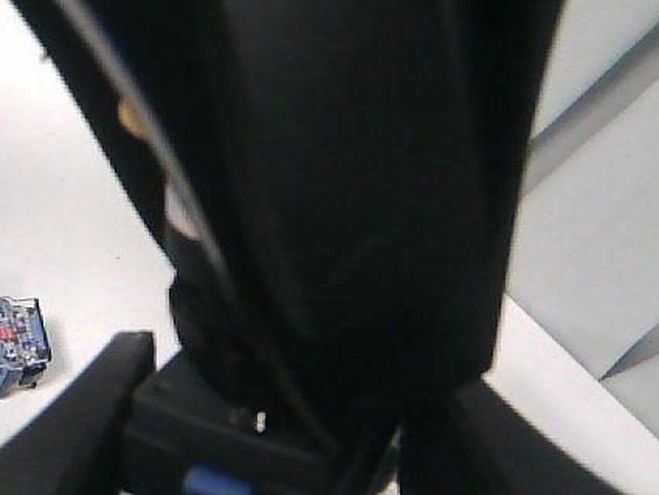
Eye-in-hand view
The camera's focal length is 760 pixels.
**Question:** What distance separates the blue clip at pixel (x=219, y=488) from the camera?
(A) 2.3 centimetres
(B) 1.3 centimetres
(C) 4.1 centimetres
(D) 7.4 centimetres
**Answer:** D

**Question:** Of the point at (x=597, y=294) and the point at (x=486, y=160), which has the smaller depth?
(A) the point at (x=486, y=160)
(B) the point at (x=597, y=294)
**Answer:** A

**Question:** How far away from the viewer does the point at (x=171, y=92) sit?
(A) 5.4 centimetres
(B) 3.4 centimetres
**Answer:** A

